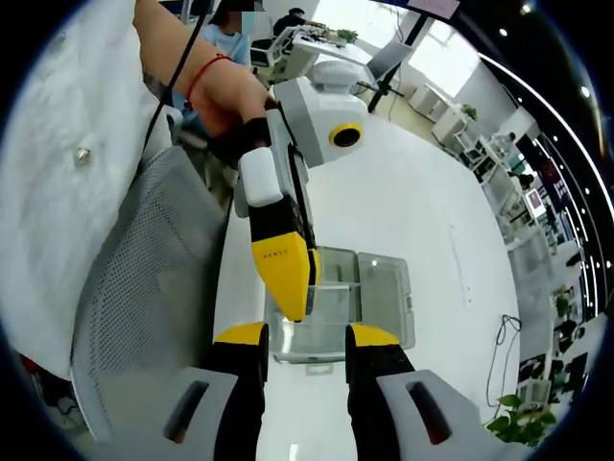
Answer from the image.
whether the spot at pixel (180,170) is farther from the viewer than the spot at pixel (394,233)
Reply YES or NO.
NO
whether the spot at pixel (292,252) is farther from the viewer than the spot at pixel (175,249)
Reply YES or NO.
NO
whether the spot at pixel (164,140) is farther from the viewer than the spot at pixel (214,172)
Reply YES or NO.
NO
